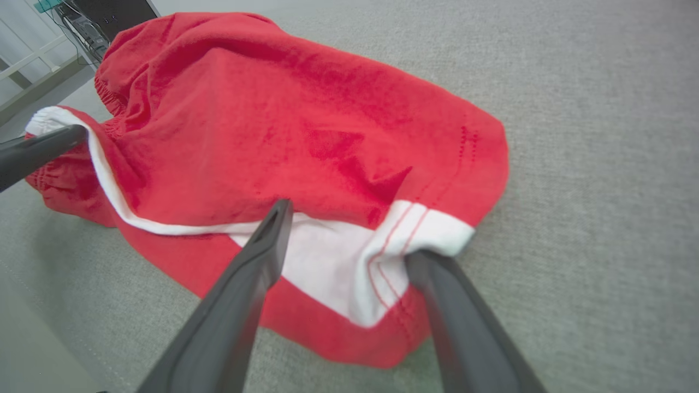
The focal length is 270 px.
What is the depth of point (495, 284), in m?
0.10
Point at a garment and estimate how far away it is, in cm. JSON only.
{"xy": [273, 120], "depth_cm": 13.9}
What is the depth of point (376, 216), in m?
0.11
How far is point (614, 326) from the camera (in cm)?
8.4
